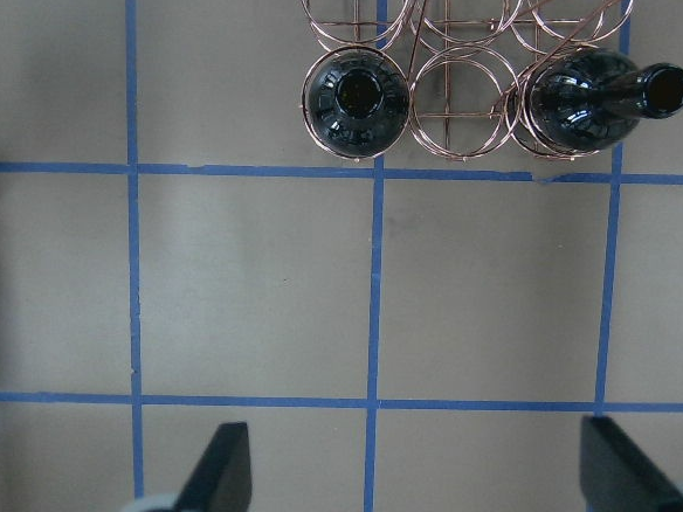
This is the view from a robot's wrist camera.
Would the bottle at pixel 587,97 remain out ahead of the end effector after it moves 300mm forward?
No.
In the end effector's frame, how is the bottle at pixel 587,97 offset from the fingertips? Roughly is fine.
It's 13cm to the right, 13cm up and 20cm forward.
